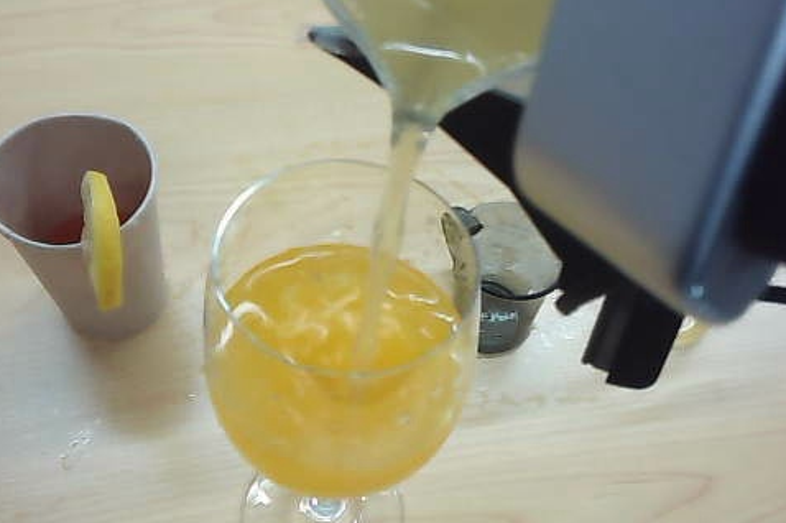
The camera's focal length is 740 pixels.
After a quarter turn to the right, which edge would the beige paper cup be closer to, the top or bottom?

top

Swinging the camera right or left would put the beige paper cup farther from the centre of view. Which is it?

right

